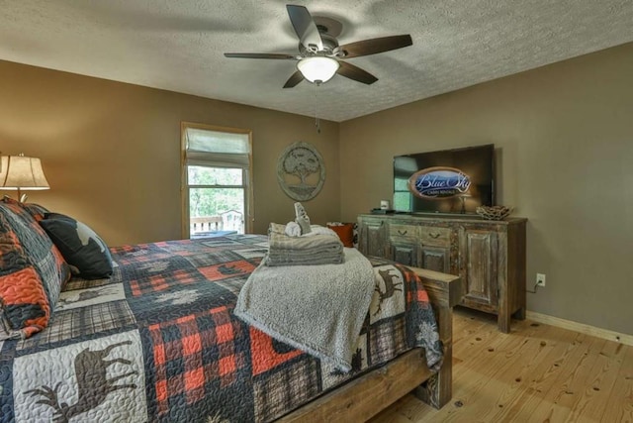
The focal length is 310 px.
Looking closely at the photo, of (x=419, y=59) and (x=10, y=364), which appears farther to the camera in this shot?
(x=419, y=59)

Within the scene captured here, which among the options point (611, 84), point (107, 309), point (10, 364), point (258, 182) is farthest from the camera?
point (258, 182)

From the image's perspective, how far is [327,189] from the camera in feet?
15.8

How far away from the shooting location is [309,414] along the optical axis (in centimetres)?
119

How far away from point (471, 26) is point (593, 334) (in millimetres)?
2674

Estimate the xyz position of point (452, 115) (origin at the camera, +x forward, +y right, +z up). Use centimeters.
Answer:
(350, 154, 109)

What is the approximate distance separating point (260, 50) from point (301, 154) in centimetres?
211

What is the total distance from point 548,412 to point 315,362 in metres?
1.46

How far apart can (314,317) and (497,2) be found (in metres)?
2.14

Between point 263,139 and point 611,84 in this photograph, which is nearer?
point 611,84

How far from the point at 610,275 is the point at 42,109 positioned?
512cm

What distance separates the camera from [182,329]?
975 millimetres

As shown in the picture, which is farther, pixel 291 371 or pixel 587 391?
pixel 587 391

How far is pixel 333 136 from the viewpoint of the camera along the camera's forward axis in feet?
16.1

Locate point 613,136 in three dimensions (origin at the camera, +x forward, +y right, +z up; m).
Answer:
(2.49, 2.39, 0.61)

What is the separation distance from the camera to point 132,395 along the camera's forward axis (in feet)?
2.82

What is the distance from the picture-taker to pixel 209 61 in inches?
106

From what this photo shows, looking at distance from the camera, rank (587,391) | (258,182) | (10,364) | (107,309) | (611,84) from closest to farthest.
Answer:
(10,364) < (107,309) < (587,391) < (611,84) < (258,182)

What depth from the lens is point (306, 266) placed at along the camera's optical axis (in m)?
1.40

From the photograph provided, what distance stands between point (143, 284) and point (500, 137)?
132 inches

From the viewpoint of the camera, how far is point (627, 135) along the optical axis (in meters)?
2.42

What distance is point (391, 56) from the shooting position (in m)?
2.63

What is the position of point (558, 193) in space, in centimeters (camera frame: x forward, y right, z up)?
(277, 217, 16)
